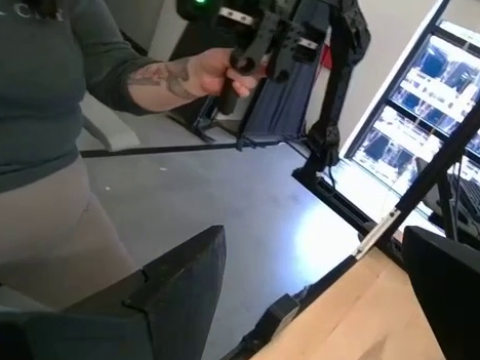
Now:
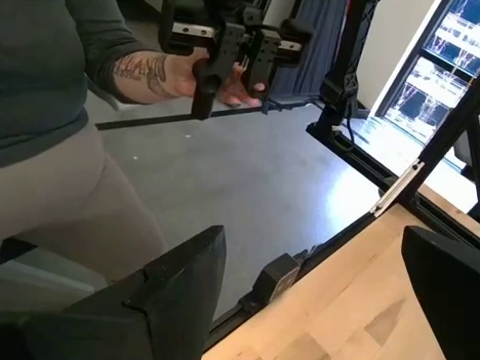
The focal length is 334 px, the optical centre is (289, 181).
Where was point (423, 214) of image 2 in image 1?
[397, 258]
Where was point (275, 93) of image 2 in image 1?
[250, 131]
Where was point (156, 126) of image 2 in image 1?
[130, 157]
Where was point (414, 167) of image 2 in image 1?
[391, 215]
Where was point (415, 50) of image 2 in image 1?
[382, 100]
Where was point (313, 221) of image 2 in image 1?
[285, 260]
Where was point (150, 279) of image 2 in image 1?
on the gripper
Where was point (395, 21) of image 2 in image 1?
[364, 72]
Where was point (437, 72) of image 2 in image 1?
[399, 118]
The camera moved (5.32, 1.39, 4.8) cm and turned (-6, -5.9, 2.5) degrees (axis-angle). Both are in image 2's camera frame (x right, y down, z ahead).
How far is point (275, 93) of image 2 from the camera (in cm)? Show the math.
Match in image 1: (250, 131)
Lens distortion: small
Without the rotation = (250, 131) rotated by (6, 5.9, -2.5) degrees = (281, 96)
Parallax in x = 281 − 275 = 6 px, too small to triangulate
Depth by eye ≈ 304.5 cm
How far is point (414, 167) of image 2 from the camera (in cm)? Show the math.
Match in image 1: (391, 215)
Lens distortion: small
Without the rotation = (391, 215) rotated by (6, 5.9, -2.5) degrees = (430, 175)
Parallax in x = 430 − 414 = 16 px
Pixels from centre = 430 − 289 = 141 px
Depth = (focal length × move right − pixels from centre × move ahead) / parallax = (334 × 5.32 − 141 × 4.8) / 16 = (1776.88 − 676.8) / 16 = 1100.08 / 16 = 68.8 cm
